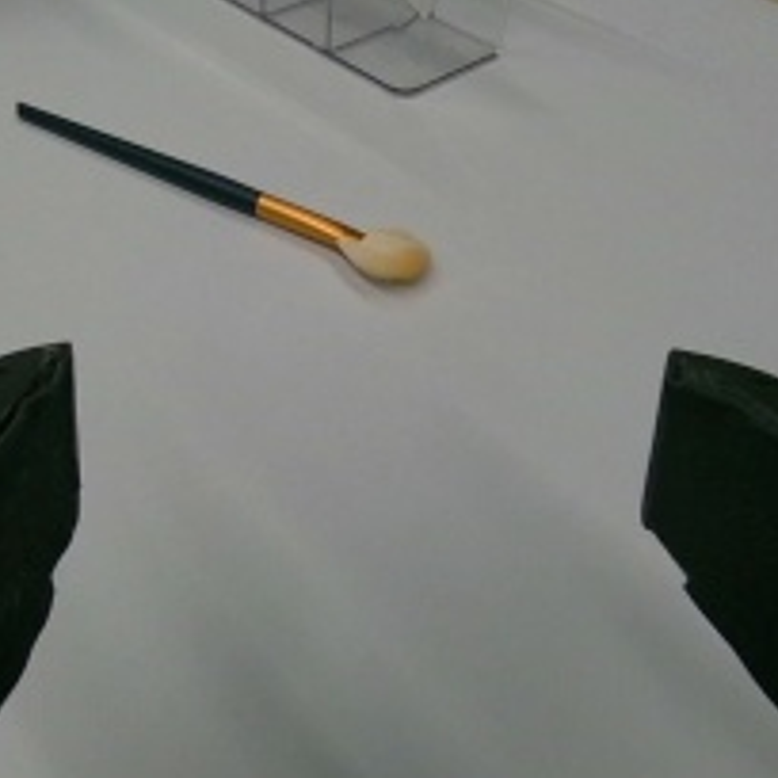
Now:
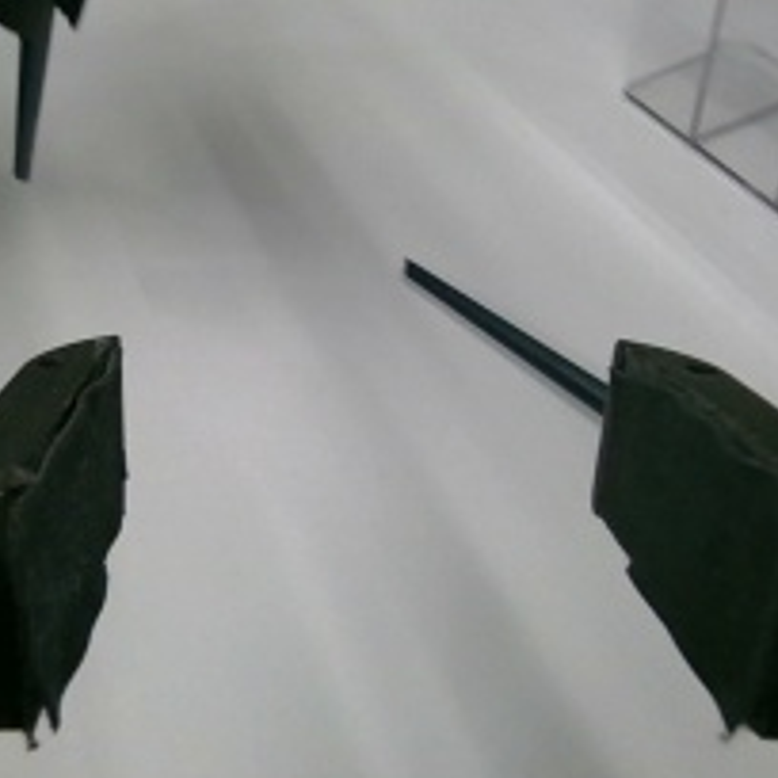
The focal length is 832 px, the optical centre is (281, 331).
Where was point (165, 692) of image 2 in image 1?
out of view
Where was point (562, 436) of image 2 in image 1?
[163, 212]
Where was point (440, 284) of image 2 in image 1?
[55, 118]
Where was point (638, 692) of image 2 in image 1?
[231, 367]
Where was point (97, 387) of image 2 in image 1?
on the gripper
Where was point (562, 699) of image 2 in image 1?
[168, 385]
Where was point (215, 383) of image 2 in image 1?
out of view
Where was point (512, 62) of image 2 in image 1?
out of view
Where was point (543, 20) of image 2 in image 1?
out of view
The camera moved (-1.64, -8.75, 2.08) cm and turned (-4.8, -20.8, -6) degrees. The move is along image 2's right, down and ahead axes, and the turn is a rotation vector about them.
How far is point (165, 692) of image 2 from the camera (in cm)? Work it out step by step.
Same point in image 1: out of view, so can't triangulate
Depth by eye ~ 20.8 cm
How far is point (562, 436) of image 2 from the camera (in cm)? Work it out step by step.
Same point in image 1: (163, 212)
Lens distortion: small
With the camera's turn undone = (163, 212) rotated by (4.8, 20.8, 6) degrees = (487, 141)
Disparity in y = 141 - 436 = -295 px
Pixels from centre = 141 - 331 = -190 px
Depth = (focal length * move down - pixels from centre * move ahead) / disparity = (832 * (-8.75) - (-190) * 2.08) / (-295) = (-7280 - (-395.2)) / (-295) = -6884.8 / (-295) = 23.3 cm
